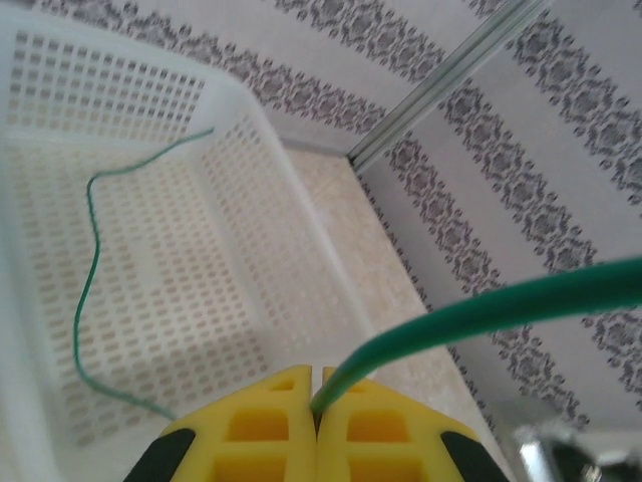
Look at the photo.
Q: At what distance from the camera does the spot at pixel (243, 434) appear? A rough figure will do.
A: Somewhere near 3 inches.
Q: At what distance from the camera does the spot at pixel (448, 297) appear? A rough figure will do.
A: Somewhere near 27 inches.
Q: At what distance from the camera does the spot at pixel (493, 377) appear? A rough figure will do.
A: Somewhere near 25 inches.
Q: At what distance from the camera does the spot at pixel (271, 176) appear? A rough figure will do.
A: Somewhere near 16 inches.
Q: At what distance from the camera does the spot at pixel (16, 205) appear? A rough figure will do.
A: Somewhere near 12 inches.
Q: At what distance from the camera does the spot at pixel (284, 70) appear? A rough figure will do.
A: Somewhere near 21 inches.
